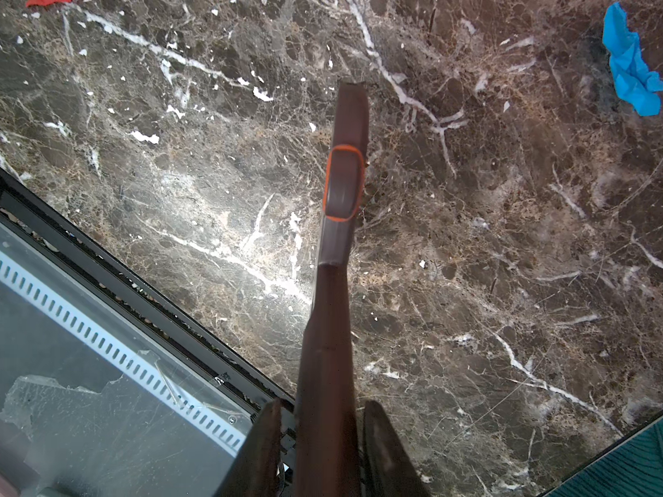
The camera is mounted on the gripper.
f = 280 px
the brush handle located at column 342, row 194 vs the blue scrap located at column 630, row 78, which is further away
the blue scrap
